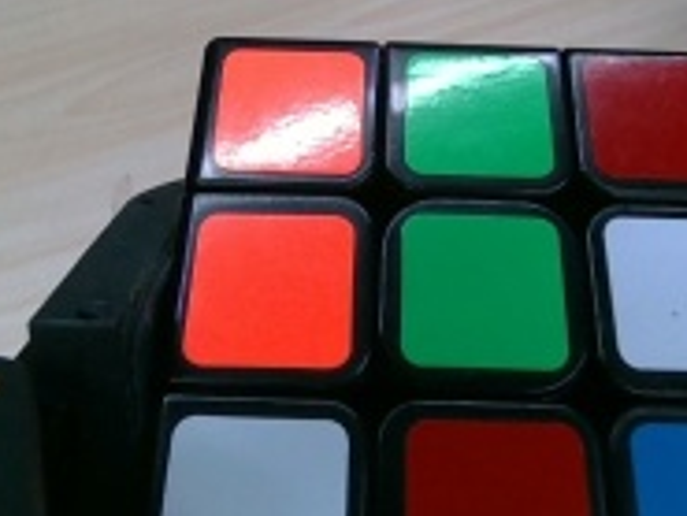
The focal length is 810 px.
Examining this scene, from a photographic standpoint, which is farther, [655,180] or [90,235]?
[90,235]

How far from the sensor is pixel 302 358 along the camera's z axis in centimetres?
7.7

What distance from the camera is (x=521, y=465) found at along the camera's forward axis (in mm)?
71

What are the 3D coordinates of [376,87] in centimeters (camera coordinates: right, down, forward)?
(0.4, -1.9, 9.1)

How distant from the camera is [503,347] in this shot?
7.6 centimetres

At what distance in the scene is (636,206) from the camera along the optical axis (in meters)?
0.082

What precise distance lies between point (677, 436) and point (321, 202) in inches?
1.60

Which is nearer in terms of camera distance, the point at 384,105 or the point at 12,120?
the point at 384,105

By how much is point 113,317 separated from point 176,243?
0.014 m

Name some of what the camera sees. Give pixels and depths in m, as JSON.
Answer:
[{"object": "cube", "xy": [480, 339], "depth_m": 0.077}]

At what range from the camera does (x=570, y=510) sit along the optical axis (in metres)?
0.069

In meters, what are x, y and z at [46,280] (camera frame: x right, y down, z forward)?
(-0.085, 0.006, 0.236)

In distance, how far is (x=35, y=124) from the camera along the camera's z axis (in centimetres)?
26.3

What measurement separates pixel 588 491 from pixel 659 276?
0.023 meters

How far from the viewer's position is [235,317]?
0.258ft

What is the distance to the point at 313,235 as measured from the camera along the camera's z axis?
82 mm

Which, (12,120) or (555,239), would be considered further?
(12,120)
